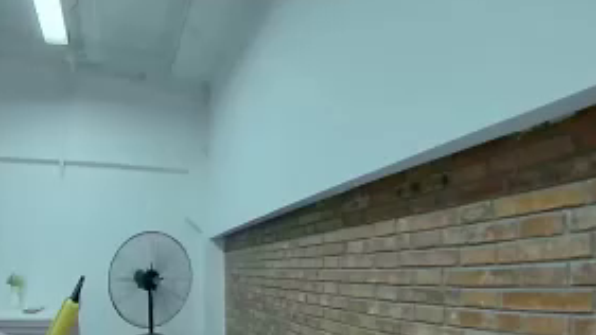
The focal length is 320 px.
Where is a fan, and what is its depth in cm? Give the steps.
Location: (151, 266)
Edge pixels: (123, 318), (175, 241)
Apparent span = sqrt((175 - 123)^2 + (318 - 241)^2) = 93 px
Physical span: about 72.7 cm
Depth = focal length * physical span / apparent span = 320 * 72.7 / 93 = 250.2 cm
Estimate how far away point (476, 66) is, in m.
0.649
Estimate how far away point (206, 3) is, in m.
2.143
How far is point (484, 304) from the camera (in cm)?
74.3
